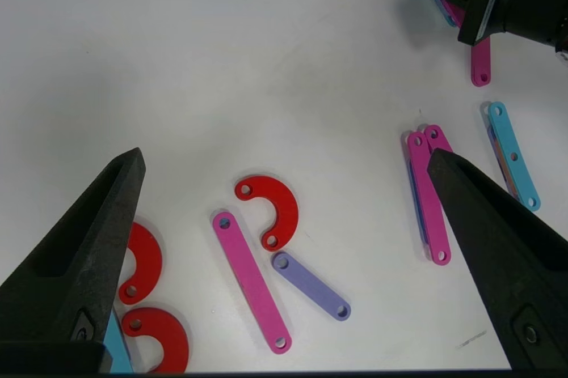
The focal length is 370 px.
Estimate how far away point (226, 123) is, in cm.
32.9
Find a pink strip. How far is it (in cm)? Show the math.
Position in the image: (235, 247)
Edge pixels: (219, 213), (284, 352)
Size in the image = sqrt((284 - 219)^2 + (352 - 213)^2) = 153 px
Physical size ≈ 13.2 cm
Depth = focal length * physical size / size in the image = 370 * 13.2 / 153 = 31.9 cm
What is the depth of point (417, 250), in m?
0.355
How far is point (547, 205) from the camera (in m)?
0.391
